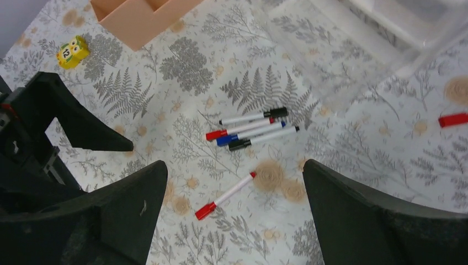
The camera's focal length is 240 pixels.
Distance from the claw tips to the red-capped marker @ column 208, row 208 is estimated at 21.5 cm.
